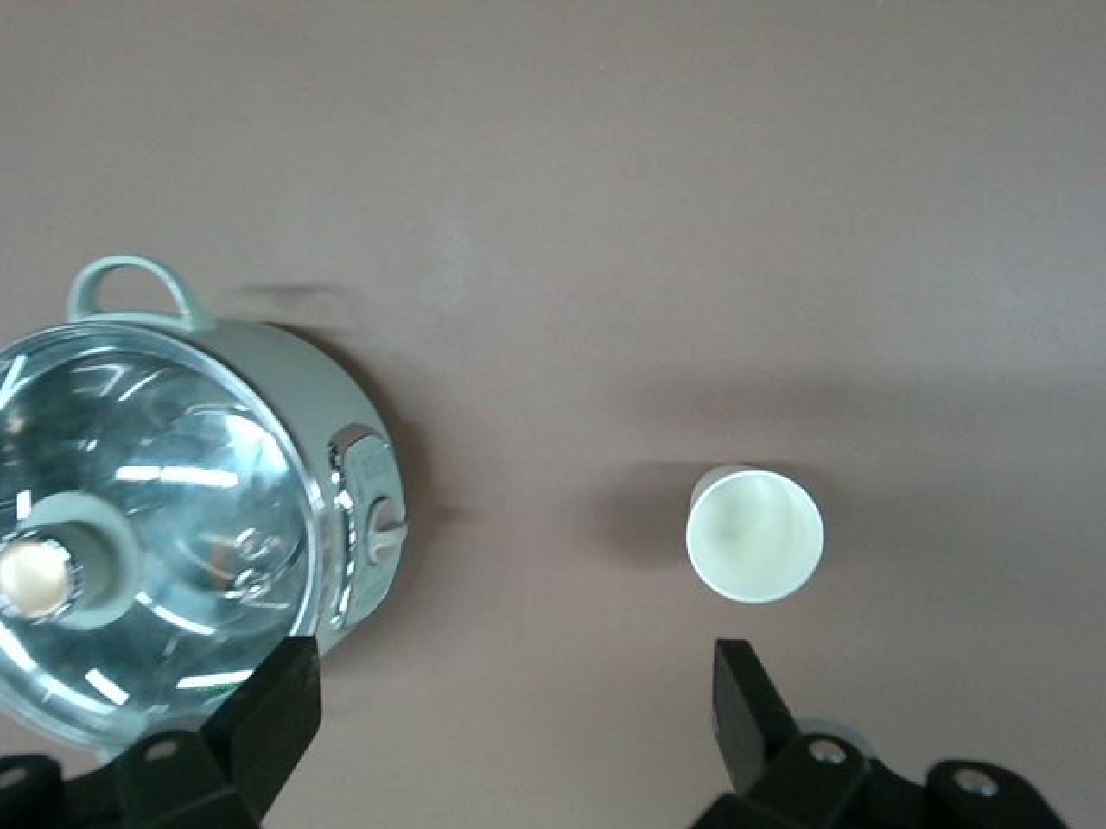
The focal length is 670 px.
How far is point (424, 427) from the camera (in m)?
0.48
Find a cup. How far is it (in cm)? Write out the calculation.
Pixel: (754, 522)
Edge pixels: (686, 522), (822, 549)
Span in the image = √((822 - 686)² + (549 - 522)²) = 139 px
Physical span ≈ 7.7 cm
Depth = focal length · physical span / span in the image = 670 · 7.7 / 139 = 37.1 cm
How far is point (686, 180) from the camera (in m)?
0.44
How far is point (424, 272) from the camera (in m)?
0.47
